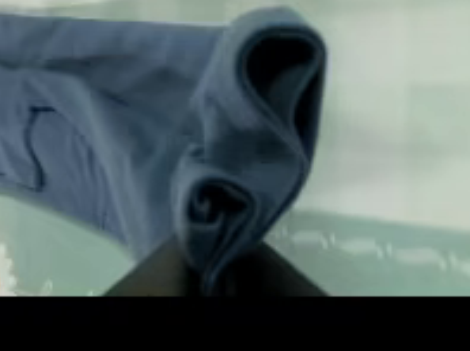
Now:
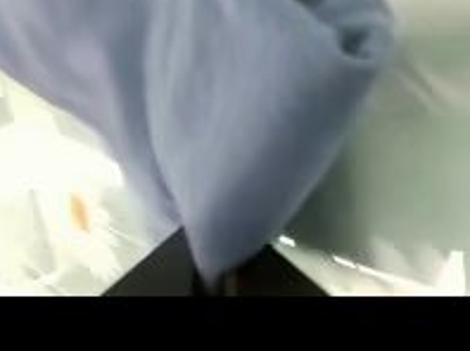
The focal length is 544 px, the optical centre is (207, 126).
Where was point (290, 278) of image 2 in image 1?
on the gripper
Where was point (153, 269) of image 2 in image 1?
on the gripper
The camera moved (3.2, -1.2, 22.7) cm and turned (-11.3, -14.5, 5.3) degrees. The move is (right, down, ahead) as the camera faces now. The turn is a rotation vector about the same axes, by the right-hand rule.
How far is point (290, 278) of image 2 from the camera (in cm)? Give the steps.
In image 1: it moves with the camera, so can't triangulate
Estimated depth ≈ 14.0 cm
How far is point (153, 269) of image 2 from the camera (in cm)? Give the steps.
In image 1: it moves with the camera, so can't triangulate
Estimated depth ≈ 14.6 cm
